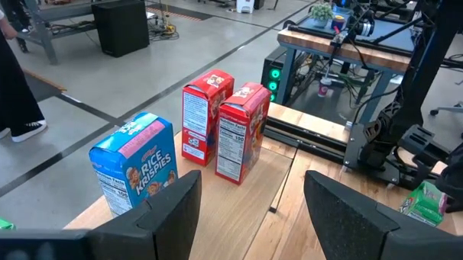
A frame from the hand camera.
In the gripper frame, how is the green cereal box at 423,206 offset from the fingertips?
right by 291 mm, down by 178 mm and forward by 235 mm

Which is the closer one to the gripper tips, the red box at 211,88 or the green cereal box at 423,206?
red box

